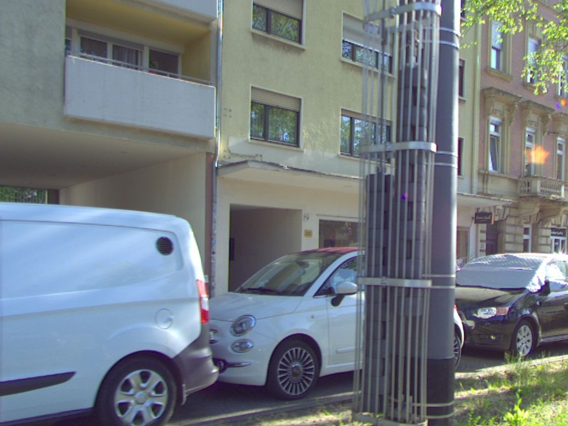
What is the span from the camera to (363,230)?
162 inches

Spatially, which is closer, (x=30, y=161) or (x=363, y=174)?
(x=363, y=174)

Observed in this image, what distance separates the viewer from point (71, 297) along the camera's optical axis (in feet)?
13.0

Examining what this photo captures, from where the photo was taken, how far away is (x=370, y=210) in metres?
4.03

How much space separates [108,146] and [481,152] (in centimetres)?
1392

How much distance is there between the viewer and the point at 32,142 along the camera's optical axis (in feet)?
46.1

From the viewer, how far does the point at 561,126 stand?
25.5 metres

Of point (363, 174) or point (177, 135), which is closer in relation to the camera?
point (363, 174)

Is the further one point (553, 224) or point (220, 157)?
point (553, 224)

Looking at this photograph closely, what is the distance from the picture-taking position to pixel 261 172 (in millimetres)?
14618

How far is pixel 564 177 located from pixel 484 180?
4525mm

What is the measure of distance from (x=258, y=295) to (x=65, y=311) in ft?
7.19

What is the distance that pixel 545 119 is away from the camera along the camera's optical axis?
24.9m

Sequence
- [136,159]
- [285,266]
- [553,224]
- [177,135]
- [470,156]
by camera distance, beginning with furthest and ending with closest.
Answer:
[553,224] → [470,156] → [136,159] → [177,135] → [285,266]

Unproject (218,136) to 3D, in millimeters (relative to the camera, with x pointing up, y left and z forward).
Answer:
(1785, 1611, 14240)

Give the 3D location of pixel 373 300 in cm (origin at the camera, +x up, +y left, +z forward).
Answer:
(-60, -63, 404)

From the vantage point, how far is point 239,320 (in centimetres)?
550

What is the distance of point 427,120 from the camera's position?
157 inches

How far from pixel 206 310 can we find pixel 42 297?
5.00ft

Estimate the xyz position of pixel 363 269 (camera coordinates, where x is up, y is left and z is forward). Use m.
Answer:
(-0.39, -0.57, 4.11)

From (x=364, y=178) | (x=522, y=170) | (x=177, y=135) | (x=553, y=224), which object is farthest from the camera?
(x=553, y=224)

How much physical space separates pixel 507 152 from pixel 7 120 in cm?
1831

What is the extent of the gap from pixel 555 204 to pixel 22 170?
20.9m
